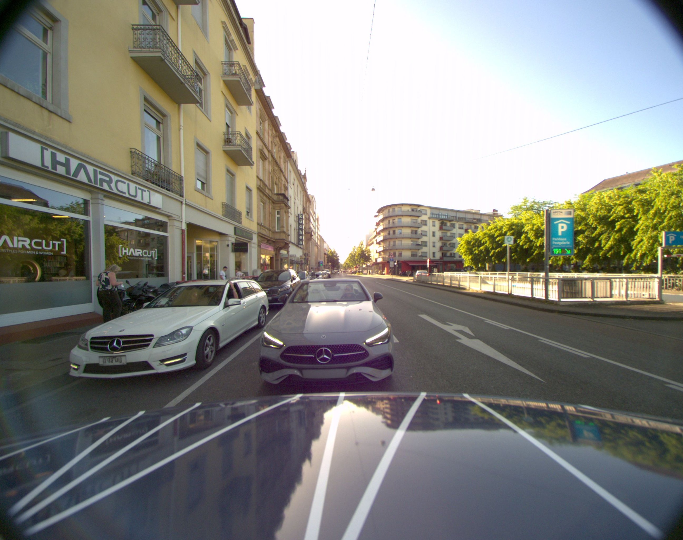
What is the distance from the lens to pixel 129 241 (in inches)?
437

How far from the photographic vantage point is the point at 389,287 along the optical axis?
70.6 feet

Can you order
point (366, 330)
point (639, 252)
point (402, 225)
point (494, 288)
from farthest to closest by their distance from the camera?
point (402, 225), point (639, 252), point (494, 288), point (366, 330)

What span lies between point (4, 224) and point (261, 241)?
1244 centimetres

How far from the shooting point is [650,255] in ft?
48.6

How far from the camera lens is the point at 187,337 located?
11.9 feet

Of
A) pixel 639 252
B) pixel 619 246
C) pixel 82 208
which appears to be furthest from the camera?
pixel 619 246

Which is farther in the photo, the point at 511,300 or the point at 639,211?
the point at 639,211

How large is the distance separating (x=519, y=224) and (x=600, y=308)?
23225mm

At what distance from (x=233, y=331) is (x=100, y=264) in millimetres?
5051

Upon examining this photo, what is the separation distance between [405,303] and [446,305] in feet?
5.92

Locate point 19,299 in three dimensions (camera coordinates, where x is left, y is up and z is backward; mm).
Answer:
(6942, -575, -5156)

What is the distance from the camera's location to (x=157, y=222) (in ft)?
29.8

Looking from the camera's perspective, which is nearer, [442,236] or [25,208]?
[25,208]

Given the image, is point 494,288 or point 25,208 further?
point 494,288

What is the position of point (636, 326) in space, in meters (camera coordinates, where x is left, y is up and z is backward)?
(-8.44, -1.55, -6.89)

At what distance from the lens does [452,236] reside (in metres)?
68.2

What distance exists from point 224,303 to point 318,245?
6594 cm

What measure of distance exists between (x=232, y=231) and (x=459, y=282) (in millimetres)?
15936

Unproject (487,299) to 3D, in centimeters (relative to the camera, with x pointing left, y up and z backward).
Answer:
(-762, -143, -1266)

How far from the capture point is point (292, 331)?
3.26 meters

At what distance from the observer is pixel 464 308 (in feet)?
33.7

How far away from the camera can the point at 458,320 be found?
7.61m
